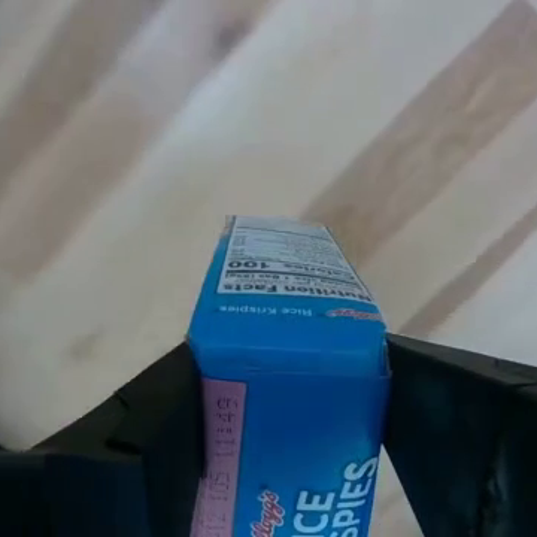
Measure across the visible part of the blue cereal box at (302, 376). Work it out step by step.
True size ≈ 3.4 cm
Opposite edges: (203, 376), (388, 376)
Size in pixels = 388 - 203 = 185 px
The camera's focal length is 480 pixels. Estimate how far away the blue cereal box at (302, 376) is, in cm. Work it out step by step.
Distance from the camera = focal length * true size / size in pixels = 480 * 3.4 / 185 = 8.8 cm
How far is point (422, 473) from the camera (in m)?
0.079
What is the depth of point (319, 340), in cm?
8.9
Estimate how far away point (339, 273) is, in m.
0.122
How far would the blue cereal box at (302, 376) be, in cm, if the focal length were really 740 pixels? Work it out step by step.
Distance from the camera = focal length * true size / size in pixels = 740 * 3.4 / 185 = 13.6 cm
